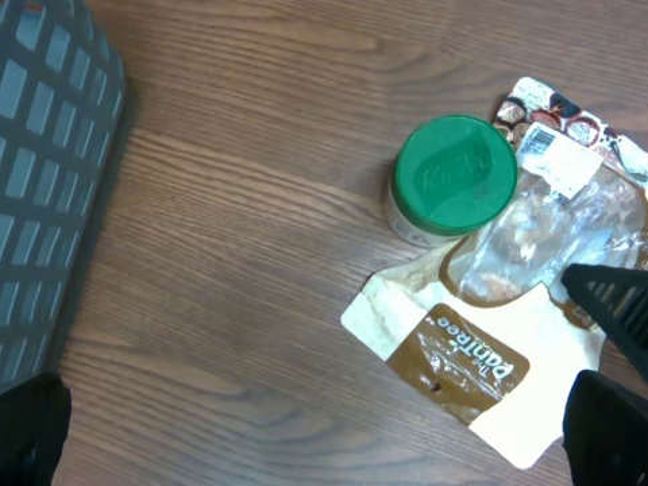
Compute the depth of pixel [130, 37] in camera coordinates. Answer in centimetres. Approximately 35.8cm.
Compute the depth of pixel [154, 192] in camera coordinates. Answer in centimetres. Approximately 34.0cm.
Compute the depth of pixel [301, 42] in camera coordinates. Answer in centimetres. Approximately 34.7cm.
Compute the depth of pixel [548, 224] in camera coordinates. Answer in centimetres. Approximately 31.2cm.
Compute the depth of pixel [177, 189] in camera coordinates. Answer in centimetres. Approximately 33.9cm.
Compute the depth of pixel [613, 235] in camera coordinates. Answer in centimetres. Approximately 31.0cm.
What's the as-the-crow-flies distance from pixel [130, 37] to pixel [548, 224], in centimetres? Approximately 36.0cm.
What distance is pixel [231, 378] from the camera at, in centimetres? Approximately 31.9cm.
